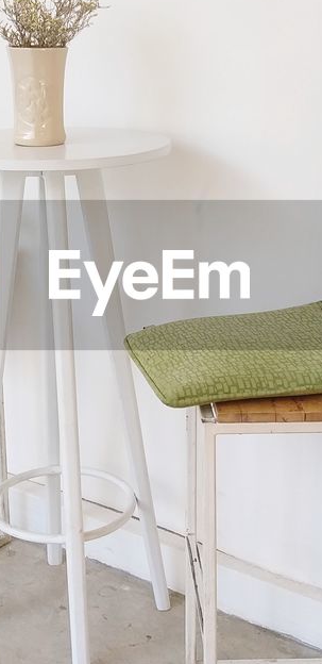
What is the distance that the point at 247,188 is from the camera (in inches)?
75.2

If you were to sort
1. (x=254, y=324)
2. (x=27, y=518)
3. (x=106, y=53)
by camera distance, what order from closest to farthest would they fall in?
1. (x=254, y=324)
2. (x=106, y=53)
3. (x=27, y=518)

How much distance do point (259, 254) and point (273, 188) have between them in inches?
5.4

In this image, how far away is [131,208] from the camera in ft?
6.80

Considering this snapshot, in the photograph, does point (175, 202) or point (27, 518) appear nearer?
point (175, 202)

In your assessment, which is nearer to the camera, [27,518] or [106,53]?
[106,53]

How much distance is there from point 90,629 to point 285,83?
1.20 meters

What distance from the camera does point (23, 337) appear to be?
2.36m

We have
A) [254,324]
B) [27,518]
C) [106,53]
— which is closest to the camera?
[254,324]

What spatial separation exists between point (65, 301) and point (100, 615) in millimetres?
734

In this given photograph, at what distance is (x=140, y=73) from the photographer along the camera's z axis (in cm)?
198

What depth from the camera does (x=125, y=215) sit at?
6.84 feet

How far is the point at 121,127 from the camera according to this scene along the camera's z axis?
80.6 inches

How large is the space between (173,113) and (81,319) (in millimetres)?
534

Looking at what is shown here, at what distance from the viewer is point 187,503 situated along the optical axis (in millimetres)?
1938

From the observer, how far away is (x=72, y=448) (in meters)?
1.81

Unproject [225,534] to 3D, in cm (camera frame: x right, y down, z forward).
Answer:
(14, 44, 215)

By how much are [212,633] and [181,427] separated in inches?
26.2

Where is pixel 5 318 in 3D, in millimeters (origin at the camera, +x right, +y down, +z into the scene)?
(-302, -26, 1849)

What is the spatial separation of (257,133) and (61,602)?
3.65ft

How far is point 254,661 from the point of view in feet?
6.36

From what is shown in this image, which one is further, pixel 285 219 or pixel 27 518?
pixel 27 518

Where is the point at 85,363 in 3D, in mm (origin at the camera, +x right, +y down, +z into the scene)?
(-180, 73, 2279)
